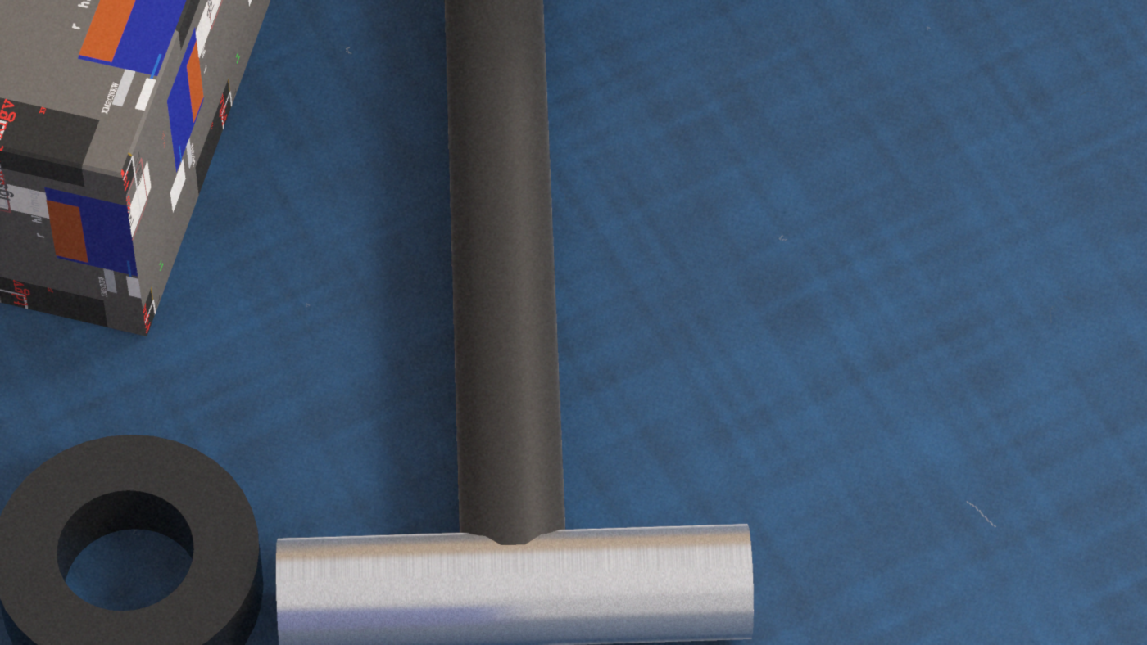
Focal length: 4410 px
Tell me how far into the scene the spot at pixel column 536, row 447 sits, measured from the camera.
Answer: 1038 millimeters
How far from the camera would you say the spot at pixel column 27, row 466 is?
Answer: 1062 millimeters
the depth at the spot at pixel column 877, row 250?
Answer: 1096 millimeters
